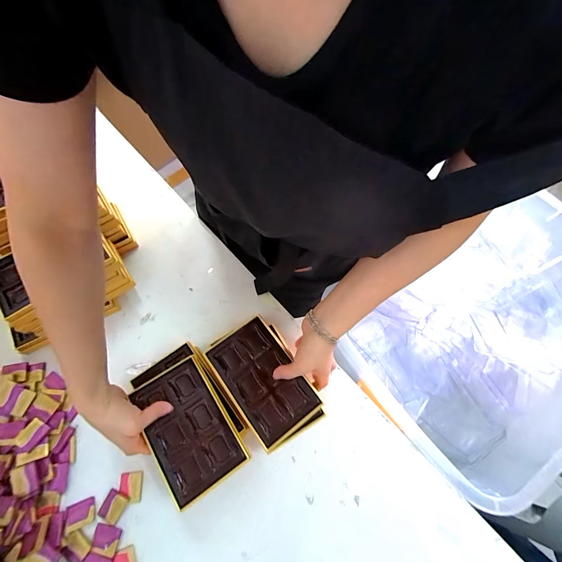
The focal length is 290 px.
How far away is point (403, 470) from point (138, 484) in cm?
42.0

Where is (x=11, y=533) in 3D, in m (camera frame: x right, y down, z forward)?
(-0.374, 0.351, 0.395)

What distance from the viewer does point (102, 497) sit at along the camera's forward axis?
43.5 centimetres

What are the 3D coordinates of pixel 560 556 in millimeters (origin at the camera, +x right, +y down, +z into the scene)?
(691, 682, 694)

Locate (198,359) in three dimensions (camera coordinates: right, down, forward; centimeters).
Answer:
(-12.4, 11.9, 43.4)

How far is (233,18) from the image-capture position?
15.1 centimetres

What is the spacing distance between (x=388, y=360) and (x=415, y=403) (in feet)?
0.426

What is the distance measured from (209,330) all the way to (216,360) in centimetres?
11.4

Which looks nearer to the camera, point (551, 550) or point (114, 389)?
point (114, 389)

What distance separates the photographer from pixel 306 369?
0.381 m

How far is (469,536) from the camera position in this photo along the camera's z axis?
1.412ft

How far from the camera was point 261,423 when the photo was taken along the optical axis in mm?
400

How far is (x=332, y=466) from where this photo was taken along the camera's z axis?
459 millimetres

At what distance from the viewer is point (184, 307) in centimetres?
55.3

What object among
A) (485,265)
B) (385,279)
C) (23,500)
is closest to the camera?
(385,279)

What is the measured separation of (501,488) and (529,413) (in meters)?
0.190

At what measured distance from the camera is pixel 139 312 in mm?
549

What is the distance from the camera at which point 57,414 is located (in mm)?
469

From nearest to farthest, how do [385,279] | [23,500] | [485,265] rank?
[385,279]
[23,500]
[485,265]

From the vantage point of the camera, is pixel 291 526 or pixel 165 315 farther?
pixel 165 315

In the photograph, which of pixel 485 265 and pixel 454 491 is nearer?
pixel 454 491

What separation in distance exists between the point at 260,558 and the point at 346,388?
27.6 cm

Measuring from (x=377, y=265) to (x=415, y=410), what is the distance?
1.850ft
